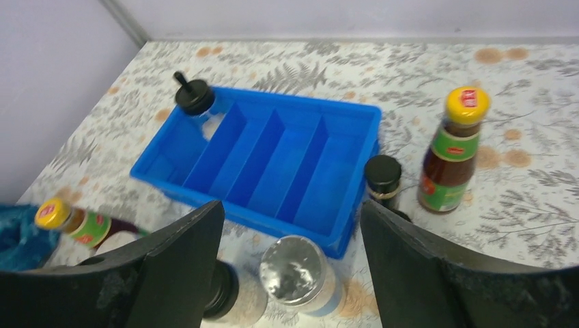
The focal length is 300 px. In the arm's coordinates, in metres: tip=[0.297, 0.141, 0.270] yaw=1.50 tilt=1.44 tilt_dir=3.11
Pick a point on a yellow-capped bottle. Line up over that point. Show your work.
Yellow-capped bottle: pixel (449, 163)
Going straight down, the gripper lands at: (354, 291)
Gap right in the picture ≈ 0.117 m
Gap up in the picture ≈ 0.093 m
Picture right, in the arm's axes = (cos(yaw), sin(yaw)) = (cos(1.50), sin(1.50)) = (0.071, 0.997)
Picture up, in the arm's axes = (-sin(yaw), cos(yaw)) = (-0.997, 0.071)
Move = gap right × picture right + gap up × picture up = 0.117 × (0.071, 0.997) + 0.093 × (-0.997, 0.071) = (-0.084, 0.123) m
Target = tip + move = (0.297, 0.141) + (-0.084, 0.123) = (0.213, 0.264) m
Length of the move = √((-0.084)² + 0.123²) = 0.149 m
Lined up already (within 0.02 m)? 0.149 ≥ 0.02, so no
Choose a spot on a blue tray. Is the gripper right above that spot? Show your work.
Blue tray: pixel (278, 164)
Going straight down, the gripper lands at: (354, 291)
Gap right in the picture ≈ -0.103 m
Gap up in the picture ≈ 0.201 m
Picture right, in the arm's axes = (cos(yaw), sin(yaw)) = (cos(1.50), sin(1.50)) = (0.071, 0.997)
Picture up, in the arm's axes = (-sin(yaw), cos(yaw)) = (-0.997, 0.071)
Move = gap right × picture right + gap up × picture up = -0.103 × (0.071, 0.997) + 0.201 × (-0.997, 0.071) = (-0.208, -0.088) m
Target = tip + move = (0.297, 0.141) + (-0.208, -0.088) = (0.089, 0.053) m
Length of the move = √((-0.208)² + (-0.088)²) = 0.226 m
Lined up (within 0.02 m)? 0.226 ≥ 0.02, so no
